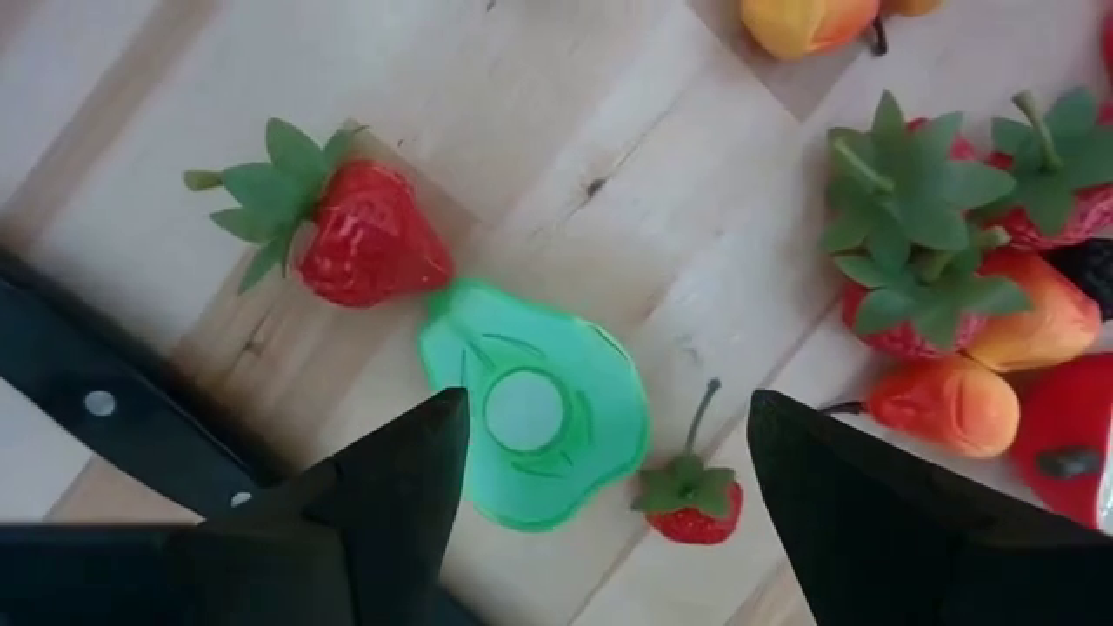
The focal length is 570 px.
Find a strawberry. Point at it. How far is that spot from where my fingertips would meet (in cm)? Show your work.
Where the fingertips would meet: pixel (613, 412), depth ≈ 10.9 cm
Strawberry: pixel (1053, 214), depth ≈ 14.1 cm
Ahead = object depth - fingertip depth = 14.1 - 10.9 = 3.2 cm
Right of the fingertips ≈ 11.4 cm
Down from the fingertips ≈ -4.4 cm
Distance = √(ahead² + right² + down²) = √(3.2² + 11.4² + (-4.4)²) = 12.6 cm
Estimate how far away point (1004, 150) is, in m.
0.15
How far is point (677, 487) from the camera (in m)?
0.16
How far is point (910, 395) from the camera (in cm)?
15.6
